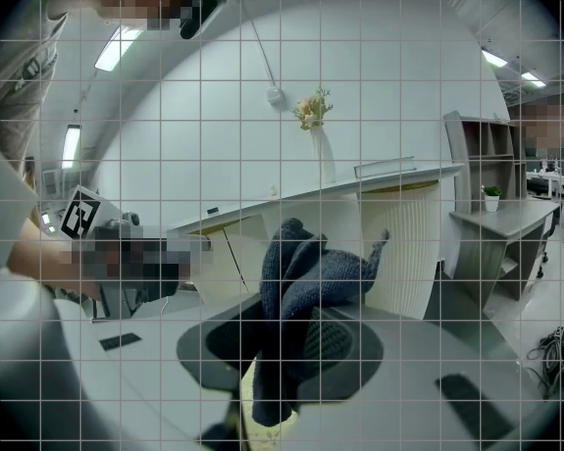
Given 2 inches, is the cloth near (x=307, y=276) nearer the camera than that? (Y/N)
N

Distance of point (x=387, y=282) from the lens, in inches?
~17.3 inches

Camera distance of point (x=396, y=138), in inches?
~24.3 inches

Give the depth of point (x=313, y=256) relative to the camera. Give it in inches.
~3.9 inches

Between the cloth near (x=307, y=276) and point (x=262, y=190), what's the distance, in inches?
~32.3 inches

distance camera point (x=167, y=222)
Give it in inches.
~46.4 inches

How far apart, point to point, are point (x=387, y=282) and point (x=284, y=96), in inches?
~39.5 inches

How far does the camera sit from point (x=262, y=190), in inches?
~34.1 inches

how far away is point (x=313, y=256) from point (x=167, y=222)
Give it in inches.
~60.0 inches

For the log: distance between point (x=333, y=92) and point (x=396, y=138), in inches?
~16.4 inches

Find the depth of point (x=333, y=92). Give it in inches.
~24.2 inches

